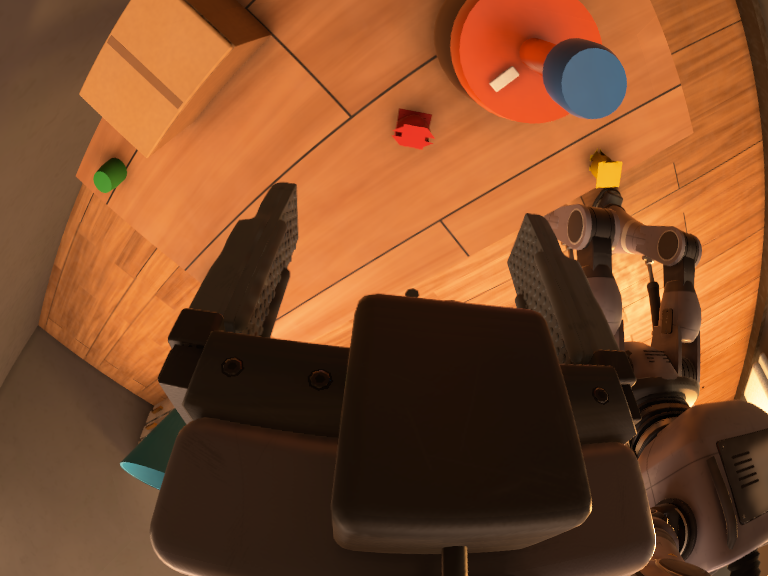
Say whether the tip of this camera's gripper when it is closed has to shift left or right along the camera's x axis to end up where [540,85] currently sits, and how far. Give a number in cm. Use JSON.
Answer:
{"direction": "right", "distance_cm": 9.3}

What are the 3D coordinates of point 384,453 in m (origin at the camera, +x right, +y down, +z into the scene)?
(0.000, 0.018, 0.038)

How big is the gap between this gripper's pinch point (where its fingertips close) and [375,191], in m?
0.220

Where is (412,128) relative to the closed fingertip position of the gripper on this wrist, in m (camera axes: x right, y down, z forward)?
(0.013, -0.104, 0.132)

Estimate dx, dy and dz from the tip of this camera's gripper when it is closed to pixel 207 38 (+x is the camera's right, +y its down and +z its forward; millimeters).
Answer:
(-126, -136, 33)

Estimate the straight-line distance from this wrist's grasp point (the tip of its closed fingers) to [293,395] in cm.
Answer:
10.5

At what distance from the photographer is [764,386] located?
126.8cm

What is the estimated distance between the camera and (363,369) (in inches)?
1.83

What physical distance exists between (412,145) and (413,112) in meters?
0.036

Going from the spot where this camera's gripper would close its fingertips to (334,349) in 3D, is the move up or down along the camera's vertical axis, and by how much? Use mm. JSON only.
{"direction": "down", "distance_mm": 40}

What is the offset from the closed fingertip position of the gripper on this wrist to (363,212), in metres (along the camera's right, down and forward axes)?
(-0.032, -0.051, 0.225)

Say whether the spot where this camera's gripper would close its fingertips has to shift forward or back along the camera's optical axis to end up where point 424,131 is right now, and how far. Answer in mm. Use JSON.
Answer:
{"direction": "forward", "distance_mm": 133}

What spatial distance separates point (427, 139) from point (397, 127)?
0.030 metres

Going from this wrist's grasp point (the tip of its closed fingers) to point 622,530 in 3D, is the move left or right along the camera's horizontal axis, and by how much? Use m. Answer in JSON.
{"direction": "right", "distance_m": 0.033}

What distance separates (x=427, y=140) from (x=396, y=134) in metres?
0.027

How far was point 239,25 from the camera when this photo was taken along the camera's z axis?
21.6 cm

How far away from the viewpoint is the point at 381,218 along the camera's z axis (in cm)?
38.5

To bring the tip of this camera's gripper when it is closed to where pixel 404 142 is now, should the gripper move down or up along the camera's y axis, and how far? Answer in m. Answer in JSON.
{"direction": "up", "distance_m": 0.094}

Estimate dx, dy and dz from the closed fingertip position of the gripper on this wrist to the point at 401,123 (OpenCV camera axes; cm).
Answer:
(0.4, -11.1, 13.8)

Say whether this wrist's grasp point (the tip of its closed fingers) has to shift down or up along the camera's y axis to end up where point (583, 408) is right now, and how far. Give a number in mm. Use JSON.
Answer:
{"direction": "down", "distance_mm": 53}
